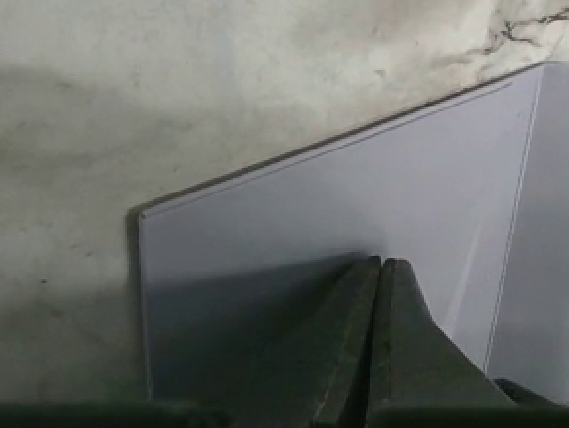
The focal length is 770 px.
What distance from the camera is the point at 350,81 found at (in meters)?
0.128

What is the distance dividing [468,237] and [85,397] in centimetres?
9.5

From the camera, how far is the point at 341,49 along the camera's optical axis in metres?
0.123

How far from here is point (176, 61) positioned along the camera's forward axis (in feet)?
0.336

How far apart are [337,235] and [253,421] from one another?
0.223 feet

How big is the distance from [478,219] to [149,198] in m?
0.093

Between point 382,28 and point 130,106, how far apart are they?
4.9 cm

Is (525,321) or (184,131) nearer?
(184,131)

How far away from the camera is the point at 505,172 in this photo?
7.04 inches

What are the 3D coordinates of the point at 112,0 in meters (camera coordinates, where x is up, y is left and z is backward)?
(0.025, 0.020, -0.092)

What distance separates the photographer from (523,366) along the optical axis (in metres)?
0.229

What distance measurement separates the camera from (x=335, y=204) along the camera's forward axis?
136 millimetres

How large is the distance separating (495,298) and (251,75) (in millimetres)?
113

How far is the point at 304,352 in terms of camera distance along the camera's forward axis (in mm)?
97

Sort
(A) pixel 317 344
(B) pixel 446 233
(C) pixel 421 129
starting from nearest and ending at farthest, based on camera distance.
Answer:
(A) pixel 317 344 → (C) pixel 421 129 → (B) pixel 446 233

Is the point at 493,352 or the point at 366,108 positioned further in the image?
the point at 493,352

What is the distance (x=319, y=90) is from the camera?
0.123 metres

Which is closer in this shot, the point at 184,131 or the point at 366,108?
the point at 184,131

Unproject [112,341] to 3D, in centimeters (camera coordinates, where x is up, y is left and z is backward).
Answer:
(-1.8, 2.4, -11.4)

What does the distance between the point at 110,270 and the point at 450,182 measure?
8.1 centimetres

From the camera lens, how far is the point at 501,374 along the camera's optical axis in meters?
0.222

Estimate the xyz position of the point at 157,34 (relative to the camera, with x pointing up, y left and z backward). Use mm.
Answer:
(23, 16, -99)

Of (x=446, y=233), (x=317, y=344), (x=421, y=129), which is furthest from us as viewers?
(x=446, y=233)
